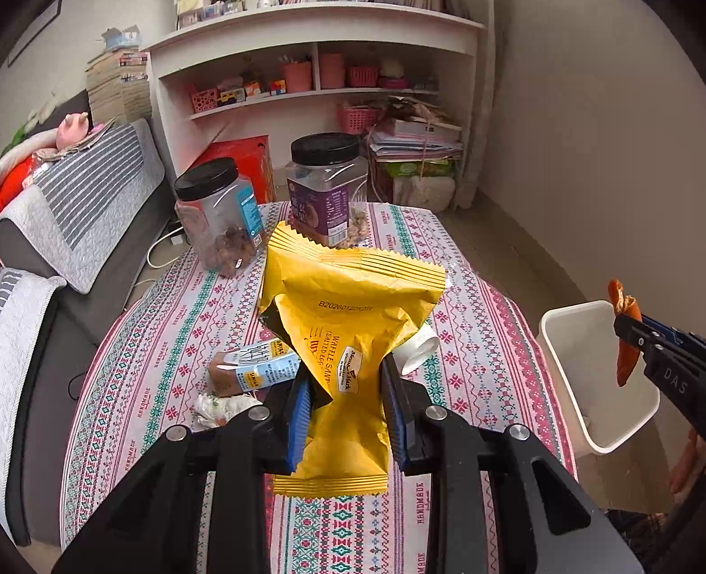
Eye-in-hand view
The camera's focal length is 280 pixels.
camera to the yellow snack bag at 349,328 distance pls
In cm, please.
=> 11.5 cm
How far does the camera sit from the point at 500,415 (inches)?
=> 9.4 in
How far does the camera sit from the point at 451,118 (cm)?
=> 84.1 cm
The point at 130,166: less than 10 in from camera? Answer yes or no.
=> no
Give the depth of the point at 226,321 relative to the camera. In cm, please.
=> 33.5 cm
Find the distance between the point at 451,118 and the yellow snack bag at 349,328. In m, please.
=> 1.036 m
